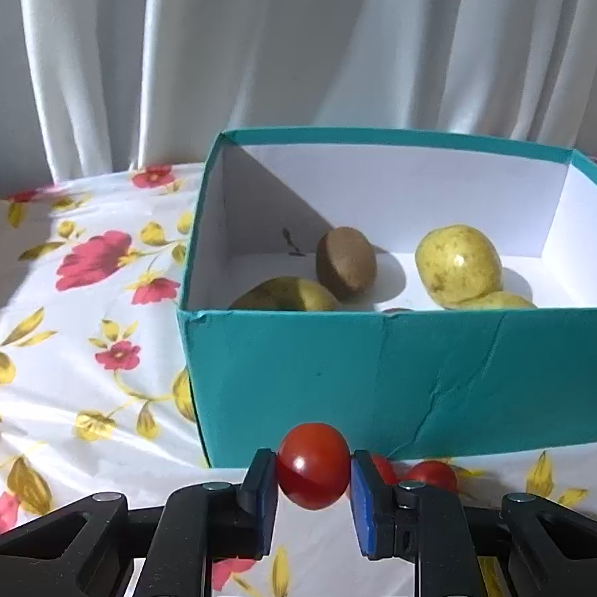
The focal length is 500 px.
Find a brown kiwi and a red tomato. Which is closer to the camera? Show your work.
Brown kiwi: pixel (346, 265), depth: about 33.7 cm
Red tomato: pixel (312, 463), depth: about 13.5 cm
Depths: 13.5 < 33.7
Closer to the camera: red tomato
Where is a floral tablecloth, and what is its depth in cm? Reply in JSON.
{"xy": [27, 329], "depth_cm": 33.1}
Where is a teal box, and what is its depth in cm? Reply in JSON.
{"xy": [443, 383], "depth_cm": 21.2}
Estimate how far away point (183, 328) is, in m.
0.184
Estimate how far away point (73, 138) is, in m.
0.439
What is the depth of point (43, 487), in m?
0.236
